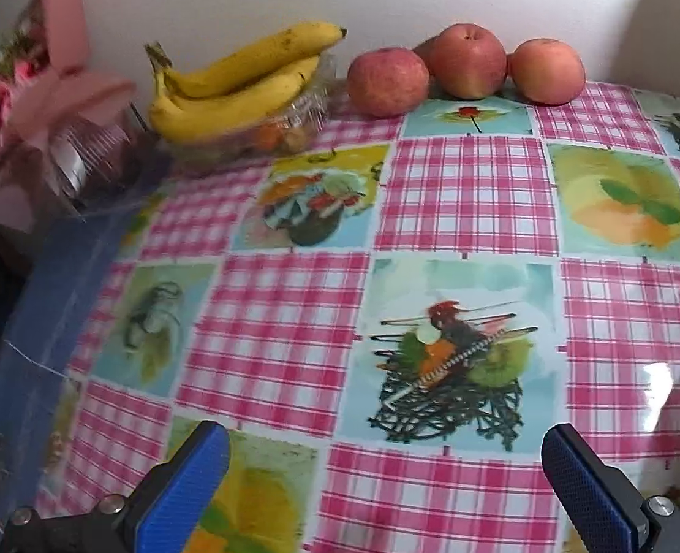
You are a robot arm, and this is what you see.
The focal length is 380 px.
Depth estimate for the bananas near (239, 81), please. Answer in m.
0.342 m
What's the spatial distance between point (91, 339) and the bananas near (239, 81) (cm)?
29.2 cm
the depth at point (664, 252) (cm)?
17.9 cm
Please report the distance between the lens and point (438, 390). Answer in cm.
18.7 cm
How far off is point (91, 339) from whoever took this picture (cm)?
30.7 cm
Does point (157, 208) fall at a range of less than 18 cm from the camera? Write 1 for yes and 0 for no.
0
